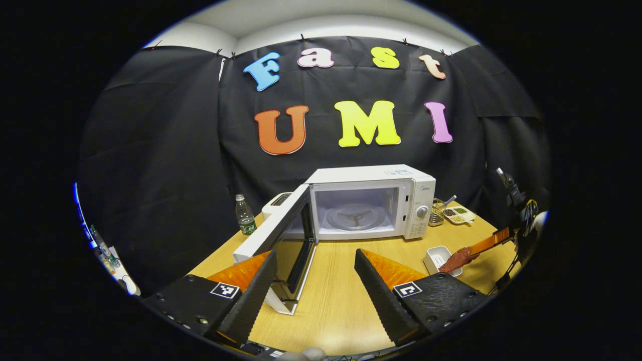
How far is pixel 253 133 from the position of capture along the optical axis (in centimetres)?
79.1

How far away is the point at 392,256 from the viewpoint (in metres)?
0.389

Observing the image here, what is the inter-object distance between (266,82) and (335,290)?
3.627ft

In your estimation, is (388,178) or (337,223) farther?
(337,223)

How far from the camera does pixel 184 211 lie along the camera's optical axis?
0.590 meters

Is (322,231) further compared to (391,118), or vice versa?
(391,118)

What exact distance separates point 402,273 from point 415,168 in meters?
0.822

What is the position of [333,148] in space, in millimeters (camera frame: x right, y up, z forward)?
(72, 200, 793)

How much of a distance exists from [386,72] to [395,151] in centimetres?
55.7

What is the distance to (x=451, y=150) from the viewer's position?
0.689m

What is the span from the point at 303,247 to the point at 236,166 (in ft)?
2.241

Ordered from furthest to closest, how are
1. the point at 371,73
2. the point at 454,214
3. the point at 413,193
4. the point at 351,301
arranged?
the point at 371,73
the point at 454,214
the point at 413,193
the point at 351,301

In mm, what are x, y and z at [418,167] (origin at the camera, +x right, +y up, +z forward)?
(535, 96, 747)

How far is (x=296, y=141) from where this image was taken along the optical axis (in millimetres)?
793

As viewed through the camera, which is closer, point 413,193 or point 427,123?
point 413,193

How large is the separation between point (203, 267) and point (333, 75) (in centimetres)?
115.0

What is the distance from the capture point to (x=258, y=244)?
0.176 metres

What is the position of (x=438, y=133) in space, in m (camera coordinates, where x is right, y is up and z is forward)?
(0.672, 0.324, 0.685)

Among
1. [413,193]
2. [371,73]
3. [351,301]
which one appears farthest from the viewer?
[371,73]

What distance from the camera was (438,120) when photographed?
66.7 centimetres

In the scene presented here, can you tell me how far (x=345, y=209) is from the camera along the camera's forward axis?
26.05 inches

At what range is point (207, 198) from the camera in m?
0.713

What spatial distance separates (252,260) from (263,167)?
766 millimetres
